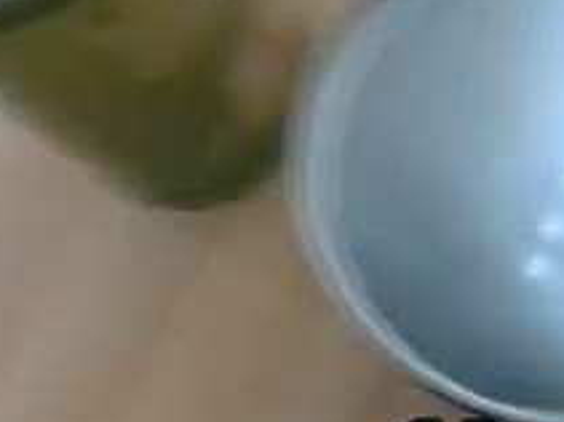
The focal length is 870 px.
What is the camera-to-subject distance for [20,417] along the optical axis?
215 mm

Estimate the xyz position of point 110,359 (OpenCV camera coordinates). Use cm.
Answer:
(-4.1, 3.6, 21.3)

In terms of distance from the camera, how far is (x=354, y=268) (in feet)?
0.34

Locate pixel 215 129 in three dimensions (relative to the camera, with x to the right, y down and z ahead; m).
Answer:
(-0.013, -0.016, 0.183)

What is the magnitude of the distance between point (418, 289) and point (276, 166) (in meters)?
0.11

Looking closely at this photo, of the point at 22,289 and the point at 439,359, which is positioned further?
the point at 22,289

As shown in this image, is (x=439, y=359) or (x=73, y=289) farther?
(x=73, y=289)

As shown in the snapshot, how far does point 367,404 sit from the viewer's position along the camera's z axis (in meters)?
0.19

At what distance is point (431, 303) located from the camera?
4.00 inches

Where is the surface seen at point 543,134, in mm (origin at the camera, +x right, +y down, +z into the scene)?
(32, -9, 104)

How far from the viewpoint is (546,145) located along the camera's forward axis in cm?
10.3

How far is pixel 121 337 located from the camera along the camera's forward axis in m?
0.21

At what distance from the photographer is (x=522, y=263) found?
4.00 inches

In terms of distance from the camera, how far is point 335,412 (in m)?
0.19

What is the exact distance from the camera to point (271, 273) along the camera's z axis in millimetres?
208

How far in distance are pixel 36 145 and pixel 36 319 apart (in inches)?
1.80

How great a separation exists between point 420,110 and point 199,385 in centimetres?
11.7

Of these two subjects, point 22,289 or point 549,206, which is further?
point 22,289

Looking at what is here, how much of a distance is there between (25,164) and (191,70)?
88 mm

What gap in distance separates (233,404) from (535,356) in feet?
0.37

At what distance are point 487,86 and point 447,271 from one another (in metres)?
0.02
